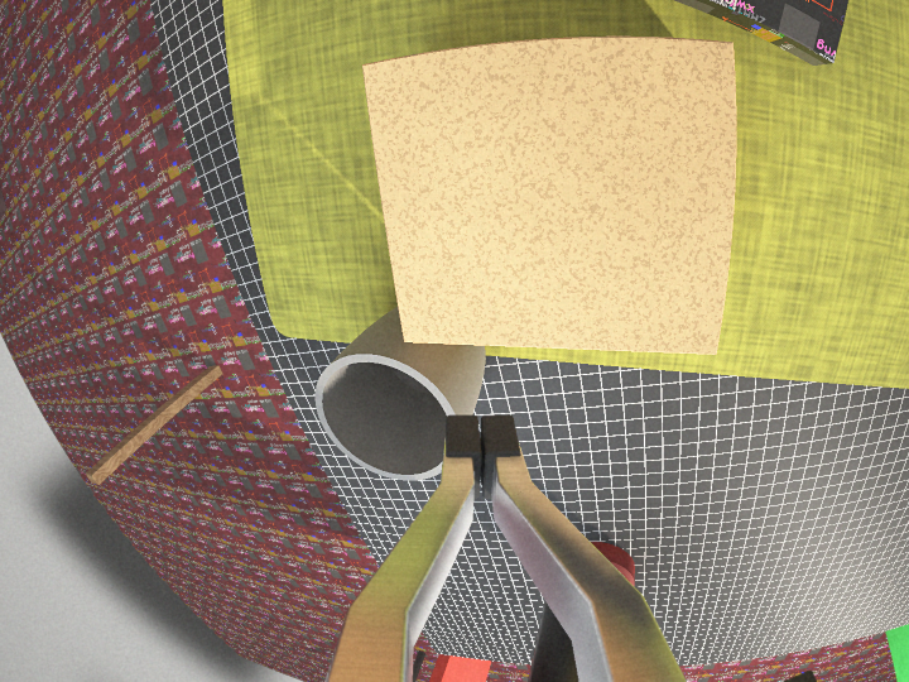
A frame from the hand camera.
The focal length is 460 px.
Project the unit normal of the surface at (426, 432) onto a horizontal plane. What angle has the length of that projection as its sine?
87°.

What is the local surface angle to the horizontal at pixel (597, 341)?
0°.

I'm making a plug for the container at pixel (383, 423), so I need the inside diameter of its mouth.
8 cm.

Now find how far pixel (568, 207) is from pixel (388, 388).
20 cm.

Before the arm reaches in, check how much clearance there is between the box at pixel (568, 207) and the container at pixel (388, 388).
1 cm.

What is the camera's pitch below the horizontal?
57°.

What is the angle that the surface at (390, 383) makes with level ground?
82°.

